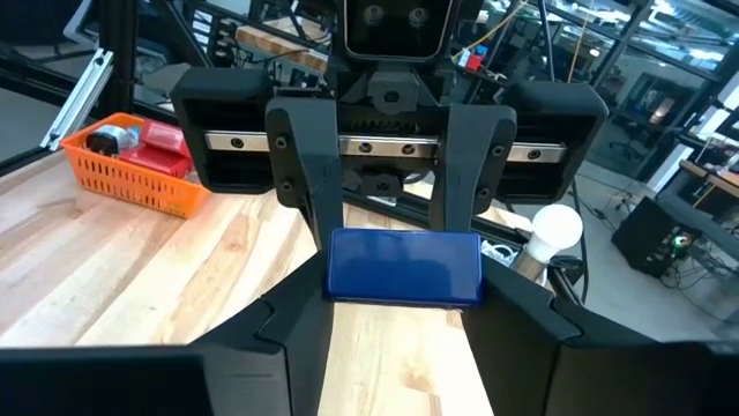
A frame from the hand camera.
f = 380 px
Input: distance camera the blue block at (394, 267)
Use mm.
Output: 96 millimetres
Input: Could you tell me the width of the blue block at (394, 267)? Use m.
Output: 0.018 metres
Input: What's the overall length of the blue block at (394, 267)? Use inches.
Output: 1.5 inches
